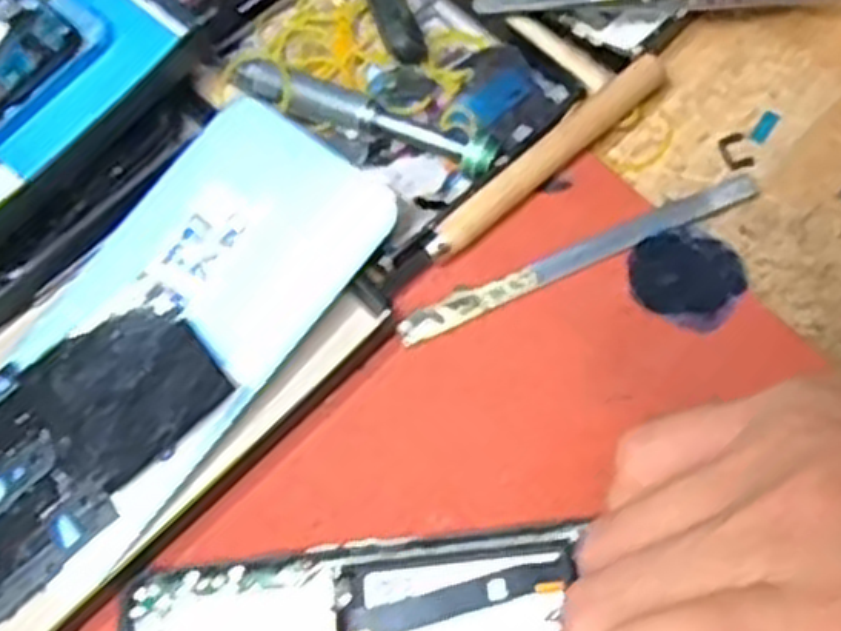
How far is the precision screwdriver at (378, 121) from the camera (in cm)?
38.3
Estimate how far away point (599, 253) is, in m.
0.363
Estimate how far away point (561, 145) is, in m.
0.371
